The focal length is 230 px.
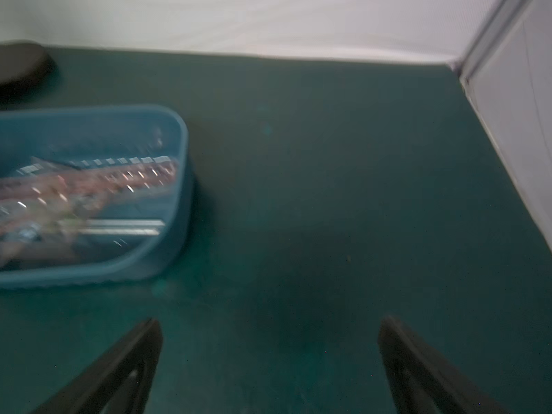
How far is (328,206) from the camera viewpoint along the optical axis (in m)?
0.289

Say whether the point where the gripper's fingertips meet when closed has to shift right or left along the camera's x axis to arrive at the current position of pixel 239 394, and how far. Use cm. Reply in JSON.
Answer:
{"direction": "left", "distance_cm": 2.9}

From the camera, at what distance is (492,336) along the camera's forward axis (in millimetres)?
228

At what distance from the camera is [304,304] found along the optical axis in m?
0.231

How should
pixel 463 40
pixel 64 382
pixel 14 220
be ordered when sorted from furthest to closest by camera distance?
pixel 463 40 → pixel 14 220 → pixel 64 382

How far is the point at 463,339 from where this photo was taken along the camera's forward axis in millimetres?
225

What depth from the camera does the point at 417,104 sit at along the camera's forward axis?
15.96 inches

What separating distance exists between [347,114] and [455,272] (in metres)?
0.249

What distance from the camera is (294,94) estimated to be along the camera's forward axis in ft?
1.321

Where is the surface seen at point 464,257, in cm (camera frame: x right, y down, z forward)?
(20.2, 5.1, 26.7)

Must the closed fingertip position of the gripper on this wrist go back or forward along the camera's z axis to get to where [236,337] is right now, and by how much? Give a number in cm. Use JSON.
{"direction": "forward", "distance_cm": 11.7}

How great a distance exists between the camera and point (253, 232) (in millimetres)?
266

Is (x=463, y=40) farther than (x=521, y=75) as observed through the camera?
Yes

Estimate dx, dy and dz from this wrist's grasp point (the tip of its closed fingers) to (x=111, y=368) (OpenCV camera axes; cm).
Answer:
(-4.7, -0.5, -2.9)

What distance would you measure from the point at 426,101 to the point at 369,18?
0.527 ft

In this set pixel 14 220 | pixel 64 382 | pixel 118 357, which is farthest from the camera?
pixel 14 220

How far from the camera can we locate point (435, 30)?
410mm

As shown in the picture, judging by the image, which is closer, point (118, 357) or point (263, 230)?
point (118, 357)

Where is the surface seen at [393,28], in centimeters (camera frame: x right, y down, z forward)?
(19.8, -28.4, 40.7)

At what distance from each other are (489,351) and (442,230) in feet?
0.368

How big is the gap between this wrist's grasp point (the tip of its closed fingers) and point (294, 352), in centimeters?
13.6

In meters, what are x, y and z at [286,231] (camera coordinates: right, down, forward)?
(0.012, 0.026, 0.270)

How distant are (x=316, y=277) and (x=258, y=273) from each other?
0.060 metres

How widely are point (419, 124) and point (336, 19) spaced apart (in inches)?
8.40

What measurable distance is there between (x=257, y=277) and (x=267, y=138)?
0.640 ft

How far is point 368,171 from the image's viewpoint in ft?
1.055

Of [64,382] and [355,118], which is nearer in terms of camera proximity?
[64,382]
